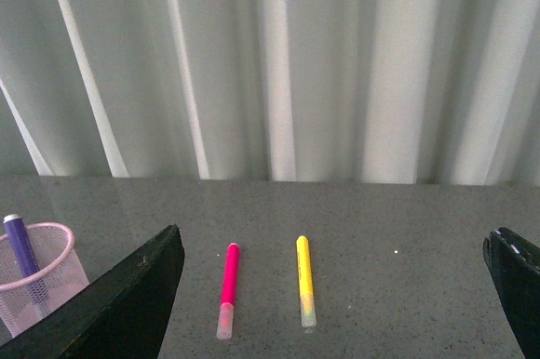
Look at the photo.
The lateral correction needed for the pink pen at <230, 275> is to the left.
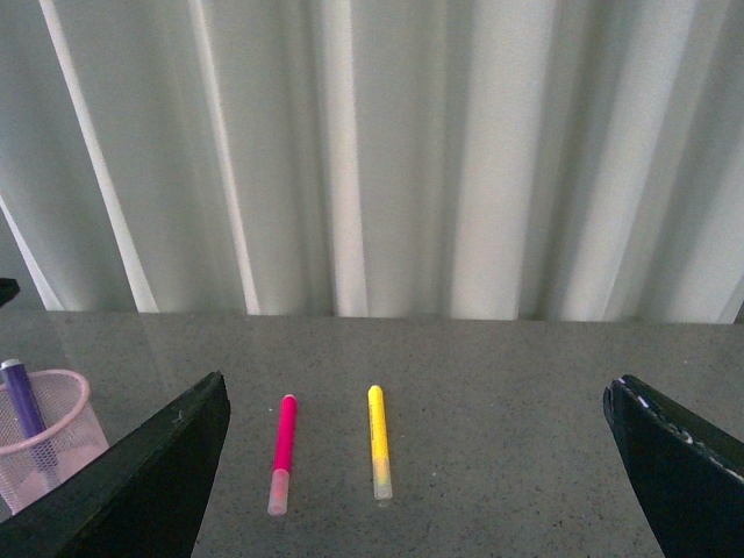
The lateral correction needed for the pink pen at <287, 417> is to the left.
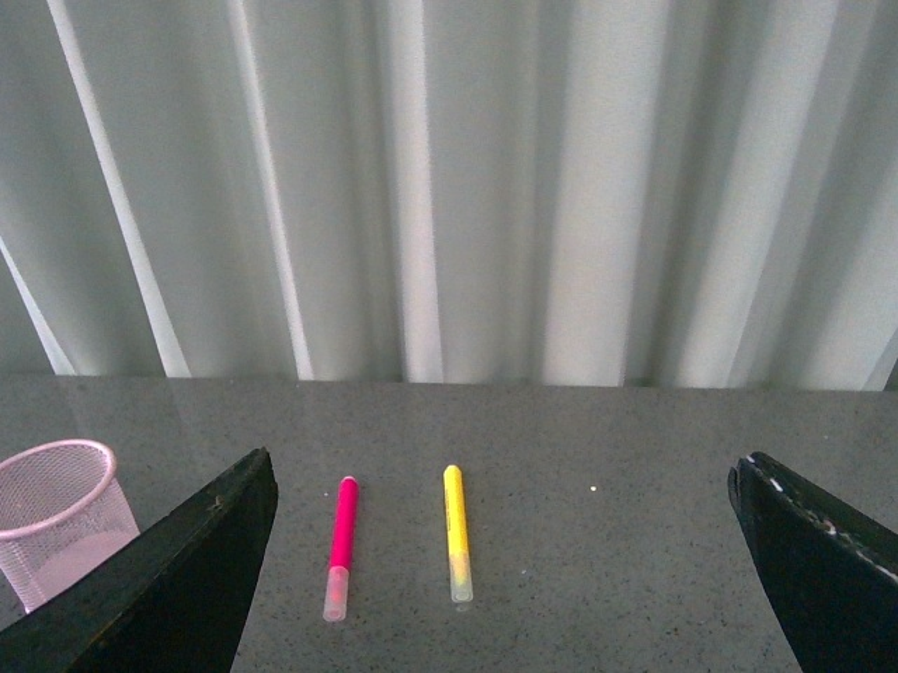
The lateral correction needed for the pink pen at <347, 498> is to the left.
